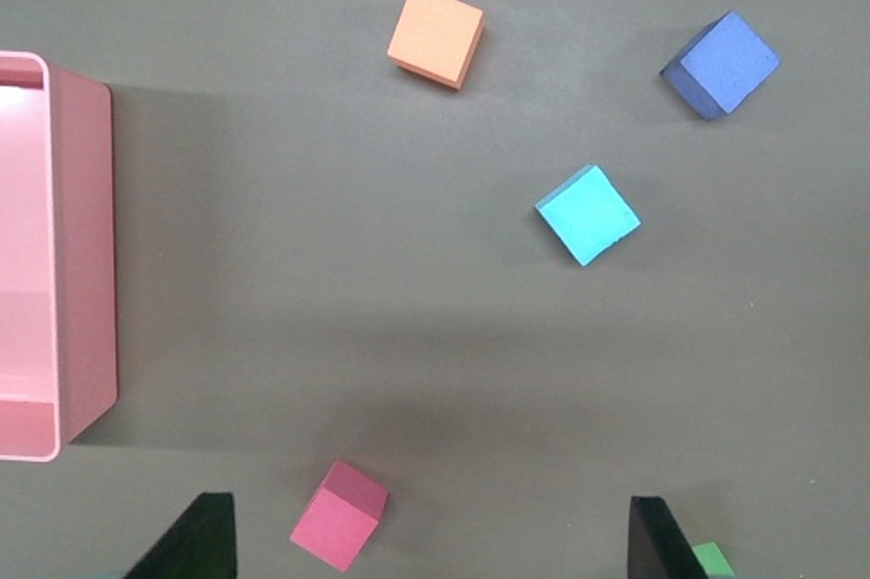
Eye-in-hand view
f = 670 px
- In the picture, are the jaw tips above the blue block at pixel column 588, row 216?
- No.
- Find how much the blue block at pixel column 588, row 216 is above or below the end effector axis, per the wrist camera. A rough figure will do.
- Up by 6 centimeters.
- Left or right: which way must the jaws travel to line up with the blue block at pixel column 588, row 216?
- Right.
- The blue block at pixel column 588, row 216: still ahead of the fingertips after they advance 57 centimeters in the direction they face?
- No.
